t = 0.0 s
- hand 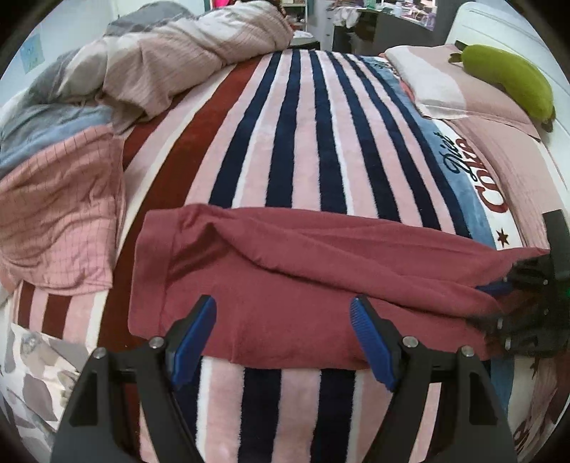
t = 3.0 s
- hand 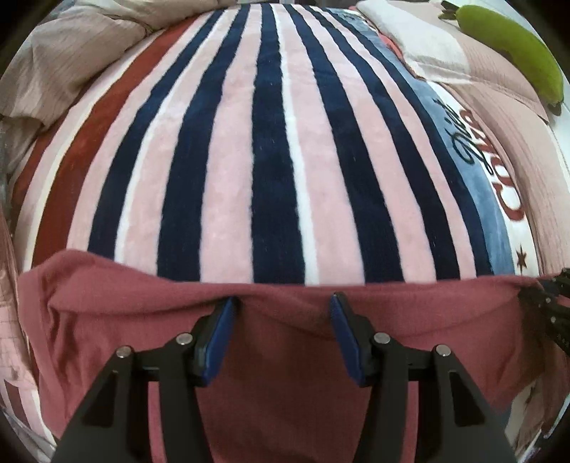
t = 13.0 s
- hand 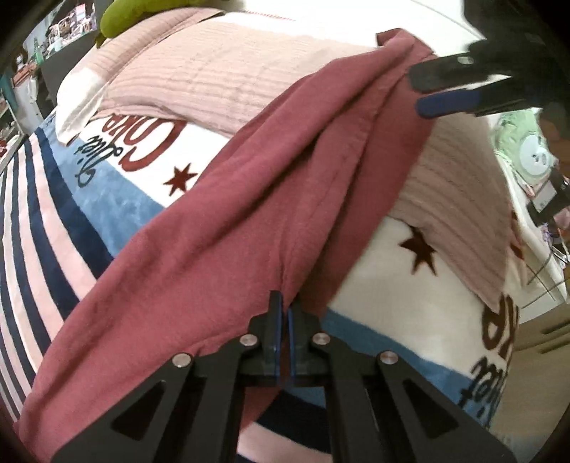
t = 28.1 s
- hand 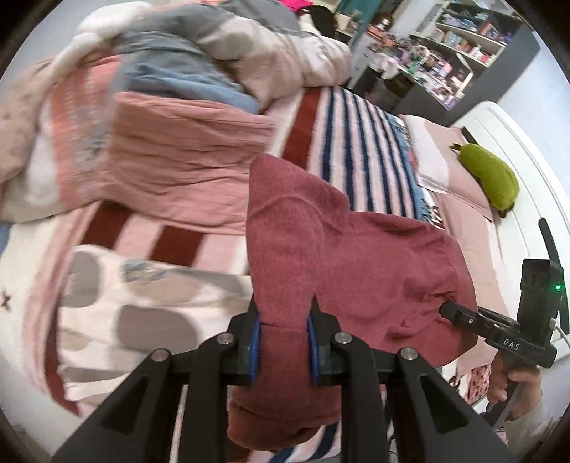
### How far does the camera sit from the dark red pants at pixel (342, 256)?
15.8 cm

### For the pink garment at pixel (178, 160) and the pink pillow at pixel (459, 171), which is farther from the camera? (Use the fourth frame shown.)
the pink pillow

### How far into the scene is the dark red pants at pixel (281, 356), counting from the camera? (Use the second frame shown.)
11.4 cm

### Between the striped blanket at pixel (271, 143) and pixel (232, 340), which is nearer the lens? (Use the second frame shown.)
pixel (232, 340)

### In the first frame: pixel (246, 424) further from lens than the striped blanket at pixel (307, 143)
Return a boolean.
false

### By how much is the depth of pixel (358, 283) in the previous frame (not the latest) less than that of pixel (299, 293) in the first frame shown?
3.1 cm

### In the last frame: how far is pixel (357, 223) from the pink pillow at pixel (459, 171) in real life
90.5 cm

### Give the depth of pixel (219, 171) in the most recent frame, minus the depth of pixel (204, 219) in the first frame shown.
13.8 cm

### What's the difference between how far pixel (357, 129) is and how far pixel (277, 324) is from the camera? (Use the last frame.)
63.5 cm

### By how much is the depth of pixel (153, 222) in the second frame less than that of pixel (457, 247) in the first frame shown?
7.9 cm

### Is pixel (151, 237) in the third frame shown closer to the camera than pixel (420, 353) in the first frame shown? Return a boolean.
false

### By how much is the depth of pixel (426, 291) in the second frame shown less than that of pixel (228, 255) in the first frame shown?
7.8 cm

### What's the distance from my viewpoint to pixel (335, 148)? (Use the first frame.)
31.1 cm

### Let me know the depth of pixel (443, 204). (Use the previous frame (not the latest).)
14.8 cm

